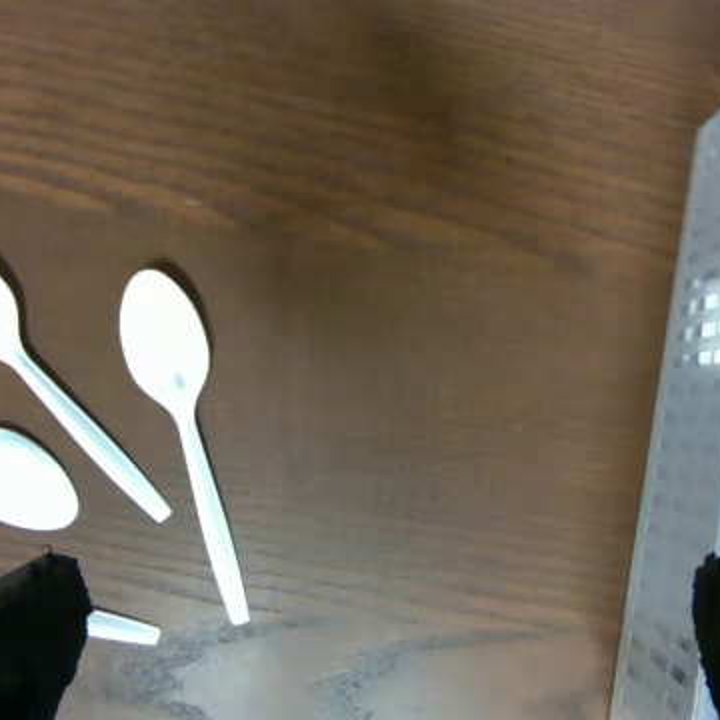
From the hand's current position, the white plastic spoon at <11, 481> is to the left.
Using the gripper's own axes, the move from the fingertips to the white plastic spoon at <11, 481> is 6.6 inches left, 4.2 inches down and 6.7 inches forward.
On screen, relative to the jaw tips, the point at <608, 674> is lower.
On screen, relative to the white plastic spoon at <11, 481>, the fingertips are lower.
